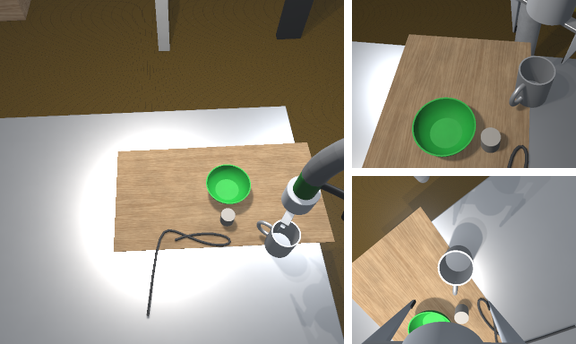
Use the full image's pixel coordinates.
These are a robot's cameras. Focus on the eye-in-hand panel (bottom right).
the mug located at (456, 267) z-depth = 32.7 cm
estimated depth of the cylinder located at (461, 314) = 32.0 cm
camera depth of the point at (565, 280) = 33.8 cm
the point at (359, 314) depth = 36.5 cm
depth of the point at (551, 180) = 29.2 cm
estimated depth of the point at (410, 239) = 31.7 cm
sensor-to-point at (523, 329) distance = 37.0 cm
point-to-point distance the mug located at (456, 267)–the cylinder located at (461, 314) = 11.9 cm
